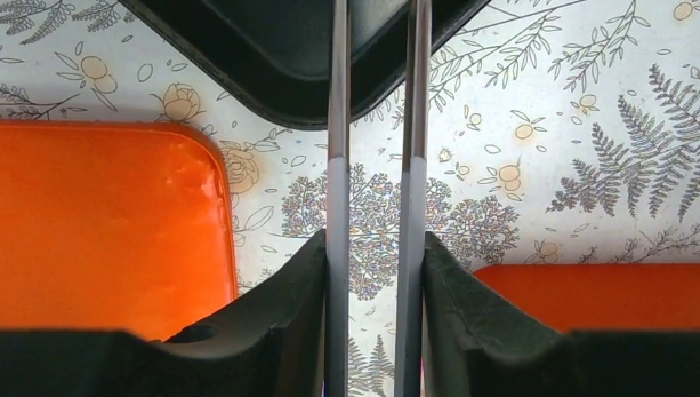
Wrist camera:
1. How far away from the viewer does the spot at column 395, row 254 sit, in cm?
27.9 centimetres
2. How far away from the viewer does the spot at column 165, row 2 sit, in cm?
19.1 centimetres
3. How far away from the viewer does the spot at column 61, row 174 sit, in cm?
24.3 centimetres
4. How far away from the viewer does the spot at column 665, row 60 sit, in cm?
22.1 centimetres
